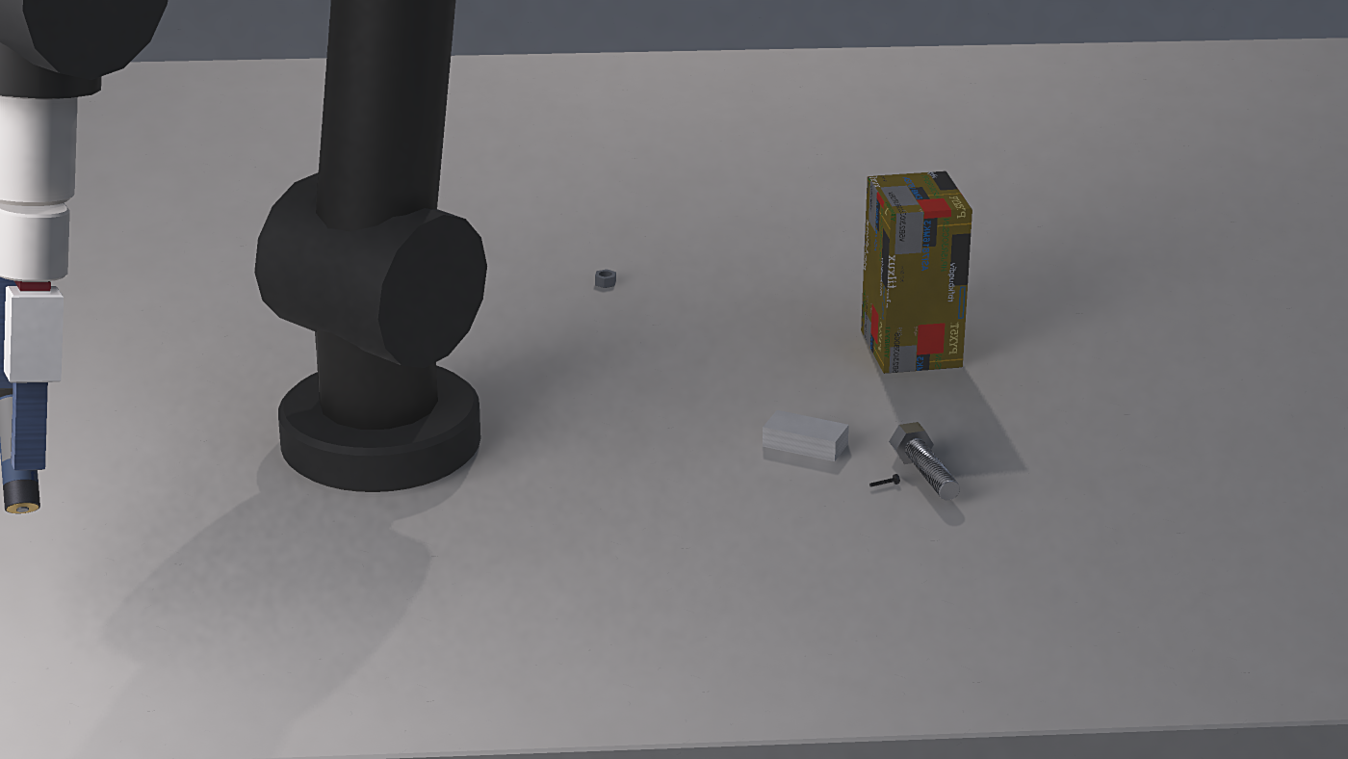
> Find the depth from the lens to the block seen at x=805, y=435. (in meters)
approx. 1.82 m
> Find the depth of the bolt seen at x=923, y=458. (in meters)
approx. 1.78 m
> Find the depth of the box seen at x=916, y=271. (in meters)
approx. 1.90 m
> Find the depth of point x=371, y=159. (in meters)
approx. 1.71 m
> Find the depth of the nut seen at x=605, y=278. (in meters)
approx. 2.06 m
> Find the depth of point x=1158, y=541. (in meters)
approx. 1.72 m
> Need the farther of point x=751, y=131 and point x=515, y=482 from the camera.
point x=751, y=131
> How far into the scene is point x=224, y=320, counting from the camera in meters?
approx. 2.01 m
